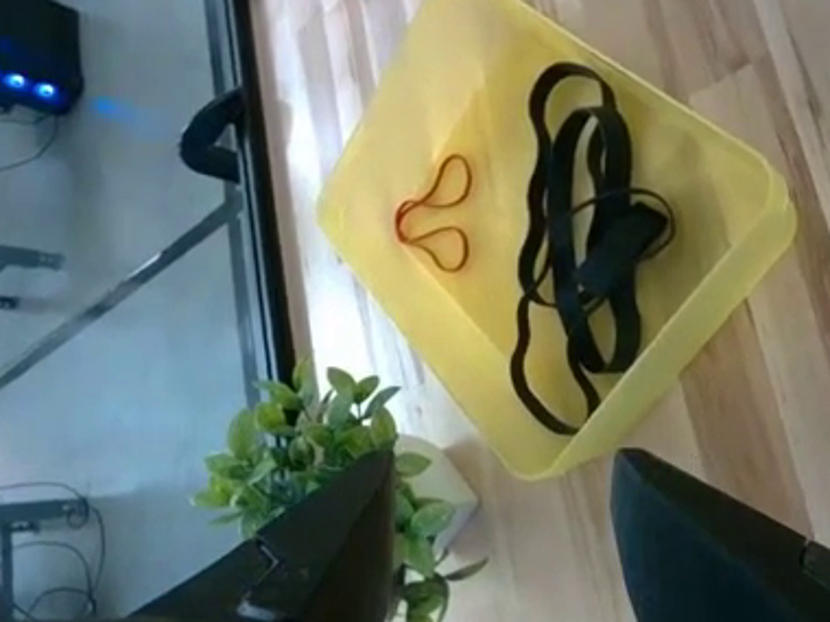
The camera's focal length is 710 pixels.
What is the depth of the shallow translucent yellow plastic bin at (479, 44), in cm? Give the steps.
True span ~ 20.6 cm
Edges: (441, 378), (635, 77)
Span in pixels = sqrt((635 - 441)**2 + (378 - 77)**2) = 358 px
Depth = focal length * true span / span in pixels = 710 * 20.6 / 358 = 40.9 cm
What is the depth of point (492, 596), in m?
0.447
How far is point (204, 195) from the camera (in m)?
2.445
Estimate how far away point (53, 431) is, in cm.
322.0
